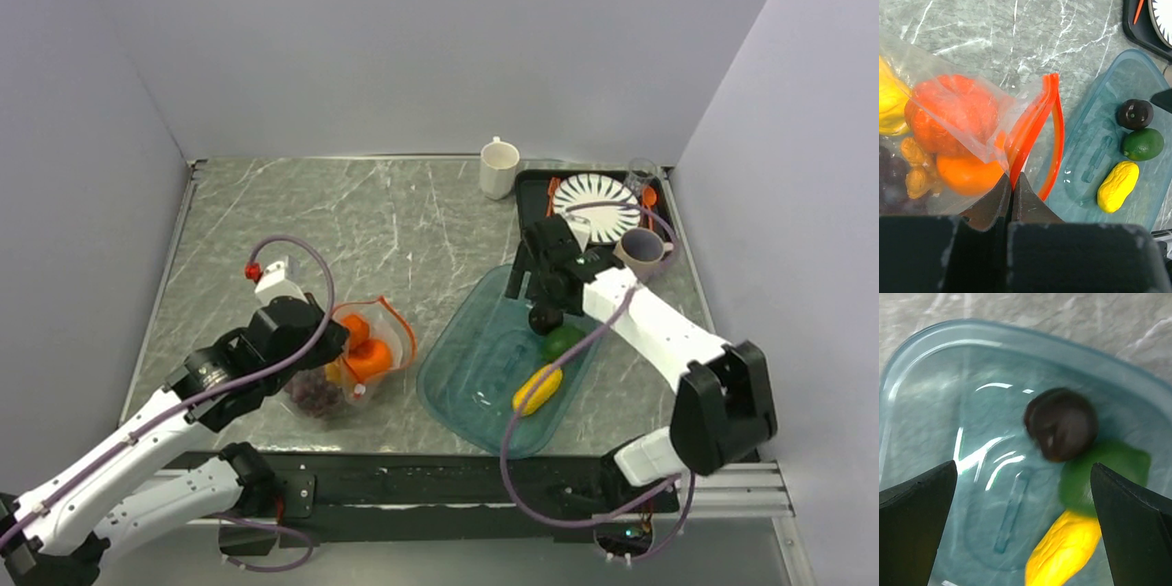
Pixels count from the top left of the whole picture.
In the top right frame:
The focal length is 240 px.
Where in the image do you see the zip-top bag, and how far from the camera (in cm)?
(922,122), 21.5 cm

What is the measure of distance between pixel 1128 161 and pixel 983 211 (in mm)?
451

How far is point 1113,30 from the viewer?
48.6 centimetres

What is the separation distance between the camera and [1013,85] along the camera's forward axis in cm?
36.9

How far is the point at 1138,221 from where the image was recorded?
0.536 metres

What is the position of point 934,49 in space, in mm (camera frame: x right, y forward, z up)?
(-118, 308, 126)

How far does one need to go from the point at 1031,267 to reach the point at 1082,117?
0.432 m

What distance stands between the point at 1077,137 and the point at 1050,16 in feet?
0.700

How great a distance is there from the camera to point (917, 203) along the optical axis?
0.929 ft

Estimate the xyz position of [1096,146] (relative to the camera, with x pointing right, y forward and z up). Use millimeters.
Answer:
(136, 461, -1)

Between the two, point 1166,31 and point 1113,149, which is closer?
point 1113,149

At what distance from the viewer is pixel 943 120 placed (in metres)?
0.207

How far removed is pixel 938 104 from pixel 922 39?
142mm

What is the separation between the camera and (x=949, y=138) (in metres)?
0.219

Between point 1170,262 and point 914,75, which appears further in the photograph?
point 1170,262

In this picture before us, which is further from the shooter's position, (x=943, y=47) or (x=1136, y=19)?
(x=1136, y=19)

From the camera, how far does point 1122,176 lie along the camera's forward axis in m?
0.447

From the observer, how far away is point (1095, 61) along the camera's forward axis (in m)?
0.460
